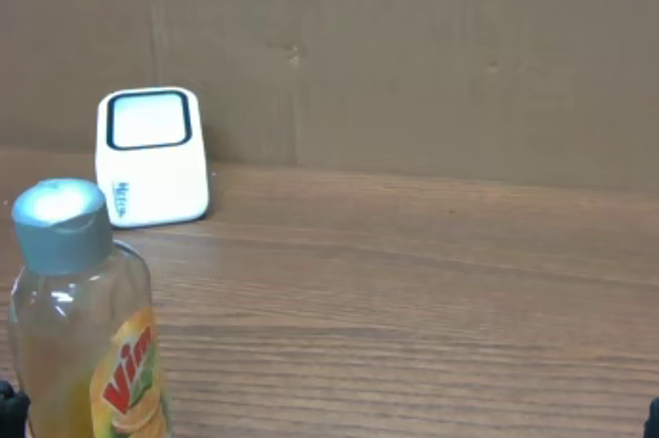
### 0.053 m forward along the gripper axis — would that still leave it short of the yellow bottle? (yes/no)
Yes

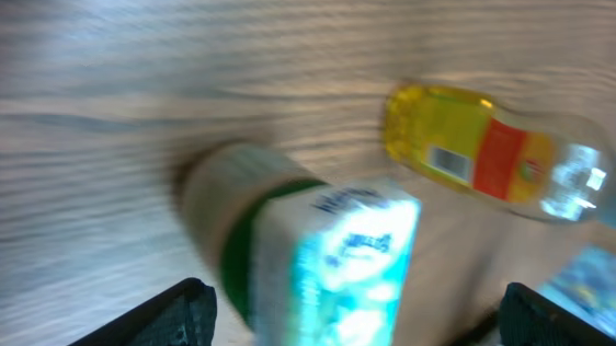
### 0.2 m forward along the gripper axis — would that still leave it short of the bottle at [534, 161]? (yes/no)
No

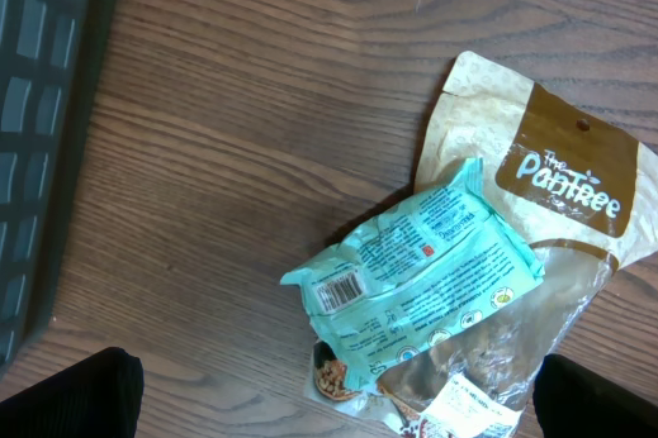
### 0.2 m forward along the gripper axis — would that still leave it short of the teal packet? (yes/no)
No

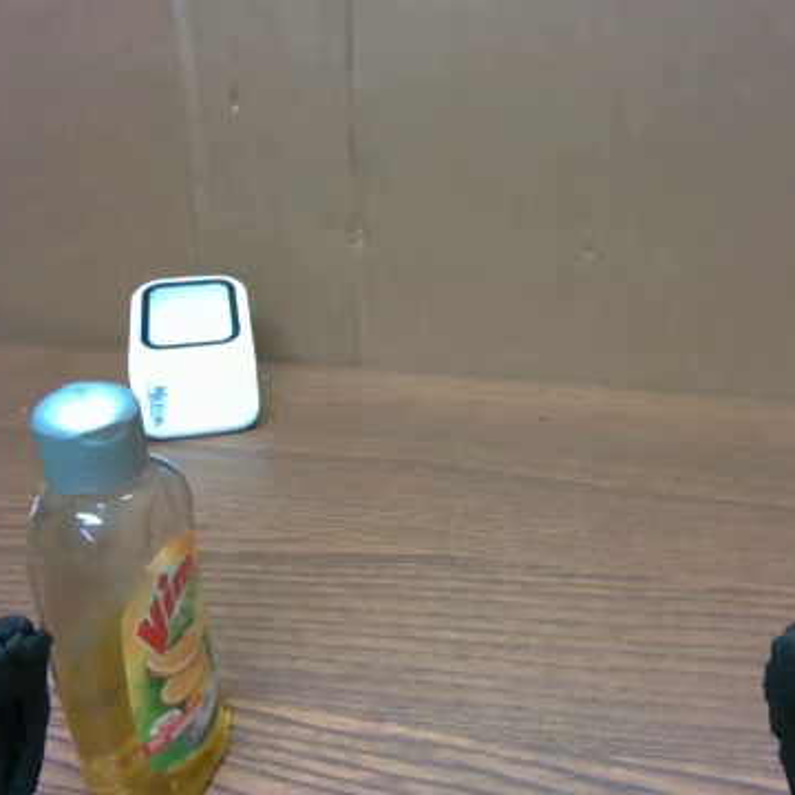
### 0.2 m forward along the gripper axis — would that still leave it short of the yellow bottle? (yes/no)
No

